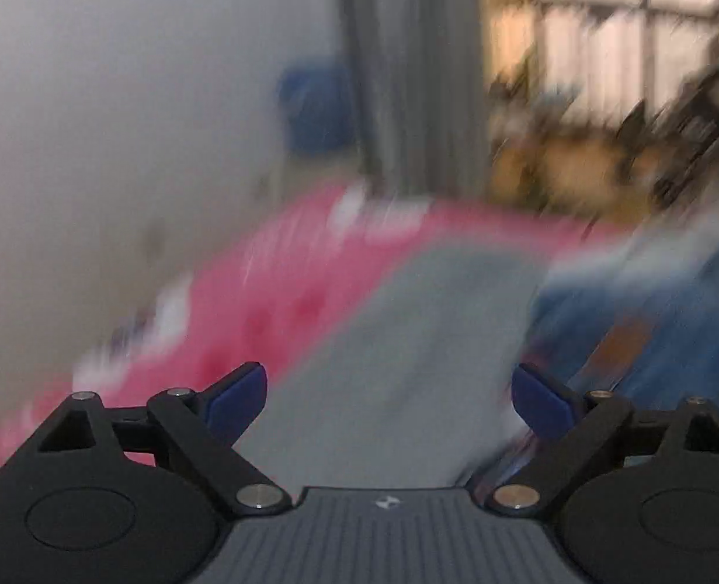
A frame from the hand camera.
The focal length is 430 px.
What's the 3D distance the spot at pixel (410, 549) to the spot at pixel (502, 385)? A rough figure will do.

37 centimetres

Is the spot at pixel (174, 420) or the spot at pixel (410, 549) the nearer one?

The spot at pixel (410, 549)

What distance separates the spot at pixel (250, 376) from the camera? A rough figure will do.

12 centimetres

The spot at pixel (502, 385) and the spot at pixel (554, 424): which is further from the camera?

The spot at pixel (502, 385)

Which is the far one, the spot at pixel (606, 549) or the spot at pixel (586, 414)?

The spot at pixel (586, 414)

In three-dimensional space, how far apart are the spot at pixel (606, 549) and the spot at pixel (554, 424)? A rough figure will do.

6 centimetres

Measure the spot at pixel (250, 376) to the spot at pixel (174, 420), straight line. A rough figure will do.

4 centimetres

